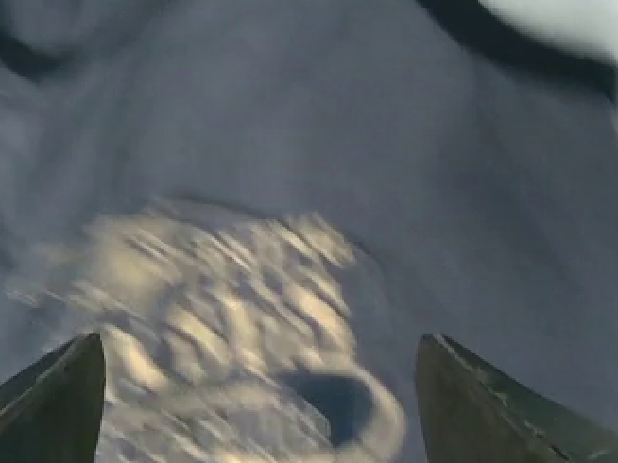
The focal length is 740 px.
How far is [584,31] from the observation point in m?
0.262

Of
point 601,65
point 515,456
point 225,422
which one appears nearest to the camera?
point 515,456

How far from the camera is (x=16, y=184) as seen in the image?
15.02 inches

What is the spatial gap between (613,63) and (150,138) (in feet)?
0.636

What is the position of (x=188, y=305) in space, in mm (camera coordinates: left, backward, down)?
(55, -333, 34)

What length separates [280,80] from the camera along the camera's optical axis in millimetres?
310

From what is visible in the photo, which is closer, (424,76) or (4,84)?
(424,76)

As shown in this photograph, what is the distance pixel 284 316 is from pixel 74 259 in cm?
12.0

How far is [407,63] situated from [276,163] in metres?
0.066

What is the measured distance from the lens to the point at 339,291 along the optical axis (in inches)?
11.80

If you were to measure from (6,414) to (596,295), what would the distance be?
0.214 meters

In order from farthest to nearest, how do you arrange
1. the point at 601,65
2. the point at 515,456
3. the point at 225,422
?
the point at 225,422
the point at 601,65
the point at 515,456

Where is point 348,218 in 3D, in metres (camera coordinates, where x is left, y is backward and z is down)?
(-0.015, -0.298, -0.005)

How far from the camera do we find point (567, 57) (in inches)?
10.34

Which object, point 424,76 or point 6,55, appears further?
point 6,55

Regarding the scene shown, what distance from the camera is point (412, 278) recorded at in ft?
0.937

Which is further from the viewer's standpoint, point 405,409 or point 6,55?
point 6,55

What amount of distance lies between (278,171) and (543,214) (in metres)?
0.107

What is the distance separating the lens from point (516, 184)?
0.269 metres

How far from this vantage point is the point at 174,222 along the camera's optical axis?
0.335 metres

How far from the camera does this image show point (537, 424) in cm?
9.3

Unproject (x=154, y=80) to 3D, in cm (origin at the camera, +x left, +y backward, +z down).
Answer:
(7.1, -33.9, -6.9)

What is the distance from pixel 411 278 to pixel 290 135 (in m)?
0.078
